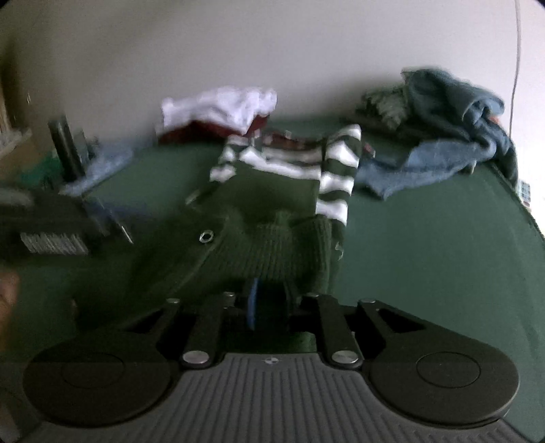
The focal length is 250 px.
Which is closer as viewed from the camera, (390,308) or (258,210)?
(390,308)

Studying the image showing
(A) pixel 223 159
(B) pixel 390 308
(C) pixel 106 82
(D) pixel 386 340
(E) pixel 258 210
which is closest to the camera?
(D) pixel 386 340

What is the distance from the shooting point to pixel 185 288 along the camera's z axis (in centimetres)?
14.7

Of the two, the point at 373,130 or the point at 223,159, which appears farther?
the point at 373,130

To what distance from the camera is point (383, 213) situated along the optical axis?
256mm

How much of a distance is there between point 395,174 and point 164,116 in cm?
50.3

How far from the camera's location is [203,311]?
0.08 m

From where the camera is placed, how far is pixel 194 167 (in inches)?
17.27

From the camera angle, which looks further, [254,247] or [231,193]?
[231,193]

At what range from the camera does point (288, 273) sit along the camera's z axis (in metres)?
0.15

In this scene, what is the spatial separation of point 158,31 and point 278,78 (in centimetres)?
44.4

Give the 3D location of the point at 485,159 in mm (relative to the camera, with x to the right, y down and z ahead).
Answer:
(329, -94, 278)

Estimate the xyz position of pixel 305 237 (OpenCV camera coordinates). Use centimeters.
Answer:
(2.5, 1.2, 18.4)

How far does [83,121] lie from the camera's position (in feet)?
3.02

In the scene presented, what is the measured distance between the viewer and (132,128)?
850mm

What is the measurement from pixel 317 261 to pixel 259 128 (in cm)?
47.7

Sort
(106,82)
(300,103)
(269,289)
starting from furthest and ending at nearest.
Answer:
(106,82) > (300,103) > (269,289)

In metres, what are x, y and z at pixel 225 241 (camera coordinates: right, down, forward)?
(-0.032, 0.014, 0.171)

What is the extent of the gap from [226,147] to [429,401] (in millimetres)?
416

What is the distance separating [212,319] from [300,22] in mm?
670

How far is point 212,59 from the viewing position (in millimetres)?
611

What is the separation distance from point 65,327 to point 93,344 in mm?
201

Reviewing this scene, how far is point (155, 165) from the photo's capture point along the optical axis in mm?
488
